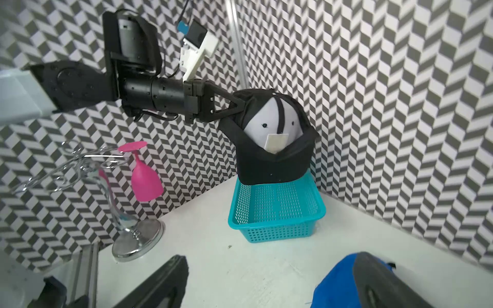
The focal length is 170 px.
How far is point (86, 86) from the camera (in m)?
0.259
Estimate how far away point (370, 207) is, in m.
0.527
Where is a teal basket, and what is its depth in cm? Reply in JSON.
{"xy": [274, 212], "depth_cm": 58.9}
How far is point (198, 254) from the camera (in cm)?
49.9
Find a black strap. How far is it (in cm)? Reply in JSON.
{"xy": [278, 99], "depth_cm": 36.6}
